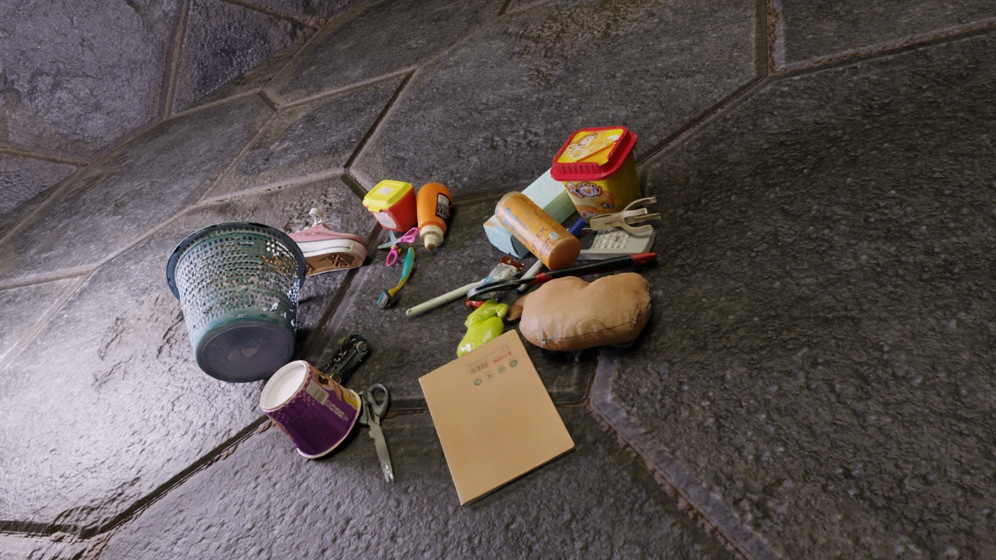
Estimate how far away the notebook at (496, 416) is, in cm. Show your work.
Opposite edges: (456, 358), (519, 478)
True size across the view ≈ 16.8 cm
Size in the image = √((519 − 456)² + (478 − 358)²) = 136 px
Focal length ≈ 710 px
Depth = focal length × true size / size in the image = 710 × 16.8 / 136 = 87.7 cm
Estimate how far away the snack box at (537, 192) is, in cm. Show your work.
Opposite edges: (494, 246), (564, 187)
True size across the view ≈ 15.0 cm
Size in the image = √((564 − 494)² + (246 − 187)²) = 92 px
Depth = focal length × true size / size in the image = 710 × 15.0 / 92 = 115.8 cm
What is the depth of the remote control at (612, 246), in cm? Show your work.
Opposite edges: (580, 246), (654, 241)
True size across the view ≈ 11.0 cm
Size in the image = √((654 − 580)² + (246 − 241)²) = 74 px
Depth = focal length × true size / size in the image = 710 × 11.0 / 74 = 105.5 cm
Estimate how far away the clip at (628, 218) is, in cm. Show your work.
Opposite edges: (590, 227), (656, 201)
True size across the view ≈ 10.3 cm
Size in the image = √((656 − 590)² + (227 − 201)²) = 71 px
Depth = focal length × true size / size in the image = 710 × 10.3 / 71 = 103.0 cm
